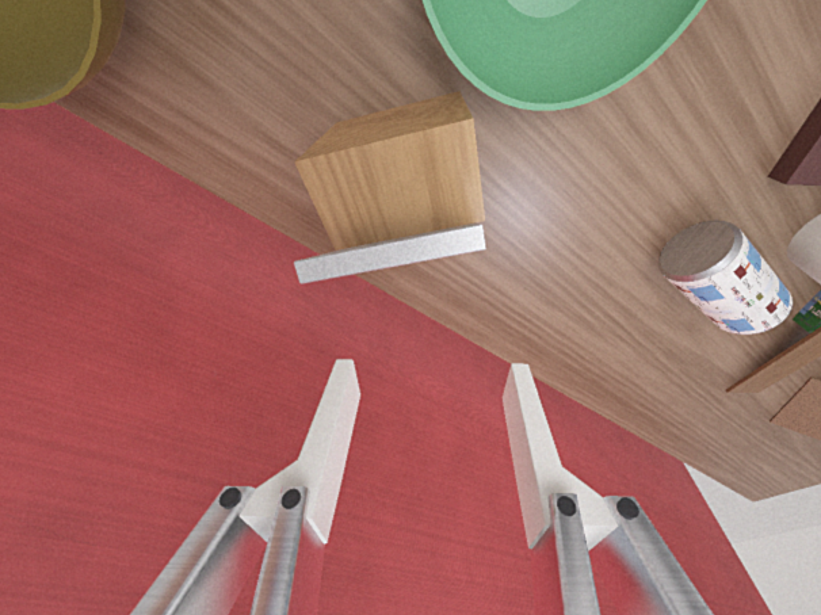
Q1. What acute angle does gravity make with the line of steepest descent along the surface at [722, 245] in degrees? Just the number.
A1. 0

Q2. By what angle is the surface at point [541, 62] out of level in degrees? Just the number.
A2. 41

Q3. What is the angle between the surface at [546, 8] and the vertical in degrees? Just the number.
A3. 90

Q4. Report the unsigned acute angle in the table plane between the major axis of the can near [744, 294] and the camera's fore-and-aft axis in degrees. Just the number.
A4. 59

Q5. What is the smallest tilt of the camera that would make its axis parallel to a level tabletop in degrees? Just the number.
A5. 50

